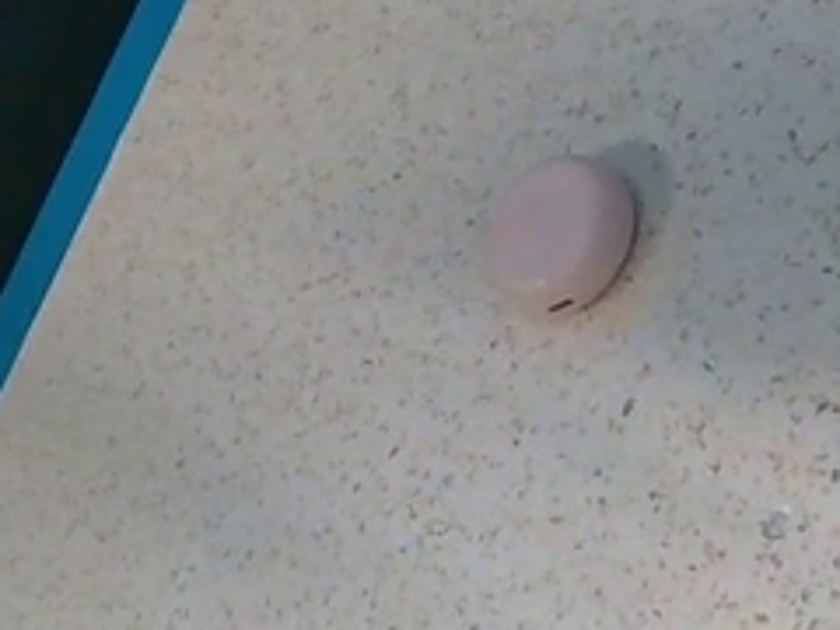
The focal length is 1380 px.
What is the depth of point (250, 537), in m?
0.49
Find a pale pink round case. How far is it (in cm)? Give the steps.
Location: (565, 236)
Endpoints: (567, 159), (567, 309)
Apparent span = 309 - 159 = 150 px
True span ≈ 4.6 cm
Depth = focal length * true span / apparent span = 1380 * 4.6 / 150 = 42.3 cm
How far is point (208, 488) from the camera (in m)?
0.52
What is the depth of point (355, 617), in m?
0.44
